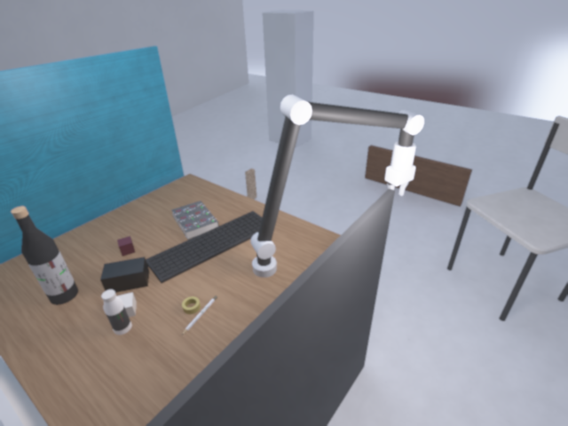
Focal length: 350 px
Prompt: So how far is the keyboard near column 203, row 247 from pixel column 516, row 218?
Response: 1.44 meters.

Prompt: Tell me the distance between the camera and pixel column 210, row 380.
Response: 0.56 meters.

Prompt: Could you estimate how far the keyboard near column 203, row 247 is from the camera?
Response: 1.17 meters.

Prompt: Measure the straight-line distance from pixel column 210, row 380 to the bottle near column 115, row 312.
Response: 0.43 meters.

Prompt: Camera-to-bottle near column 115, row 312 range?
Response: 0.86 meters.

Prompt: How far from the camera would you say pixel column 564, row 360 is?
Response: 1.52 meters.

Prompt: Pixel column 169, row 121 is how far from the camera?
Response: 1.56 meters.

